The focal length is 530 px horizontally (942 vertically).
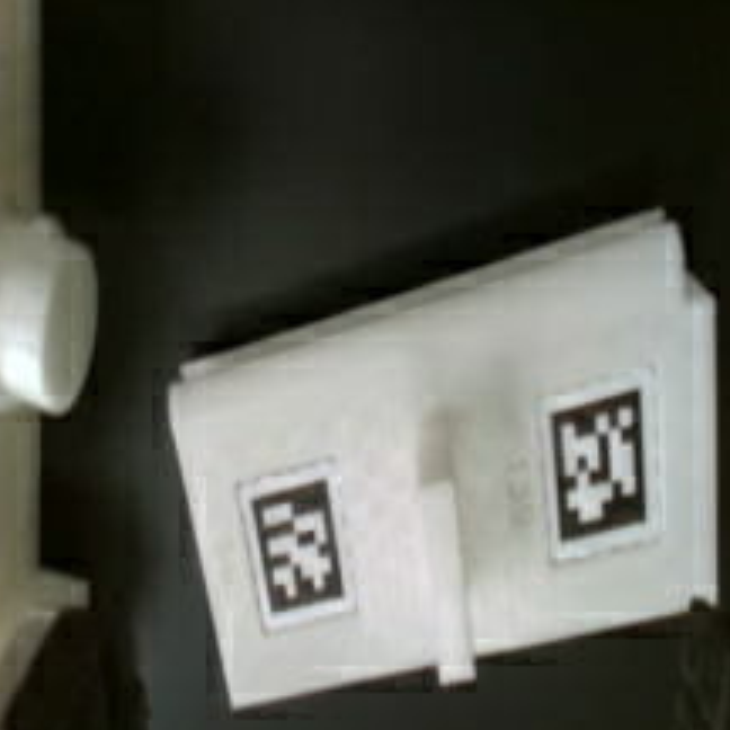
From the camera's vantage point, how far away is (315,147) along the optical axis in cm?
12.8

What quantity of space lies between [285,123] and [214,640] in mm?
88

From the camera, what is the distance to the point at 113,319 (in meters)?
0.141

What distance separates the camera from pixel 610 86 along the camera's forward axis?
0.393 ft

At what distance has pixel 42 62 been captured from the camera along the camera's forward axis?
0.129 meters

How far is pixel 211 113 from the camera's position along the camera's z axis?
0.421ft

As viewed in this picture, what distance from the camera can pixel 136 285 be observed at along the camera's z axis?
0.139 meters

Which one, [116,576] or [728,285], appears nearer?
[728,285]

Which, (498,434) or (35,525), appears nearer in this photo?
(498,434)

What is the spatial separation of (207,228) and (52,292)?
0.125 feet

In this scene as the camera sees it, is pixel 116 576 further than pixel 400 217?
Yes

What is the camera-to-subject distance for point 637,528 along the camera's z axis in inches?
5.01

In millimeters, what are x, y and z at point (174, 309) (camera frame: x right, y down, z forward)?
(-49, -8, 139)

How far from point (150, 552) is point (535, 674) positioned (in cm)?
11.2

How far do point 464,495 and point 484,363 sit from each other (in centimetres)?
1.9

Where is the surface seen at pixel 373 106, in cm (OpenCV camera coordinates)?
(0.2, -3.4, 12.5)

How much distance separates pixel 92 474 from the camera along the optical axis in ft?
0.496

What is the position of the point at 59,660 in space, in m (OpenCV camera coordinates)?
(-0.039, 0.021, 0.069)

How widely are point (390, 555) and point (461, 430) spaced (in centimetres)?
2.6

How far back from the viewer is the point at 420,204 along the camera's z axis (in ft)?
0.421
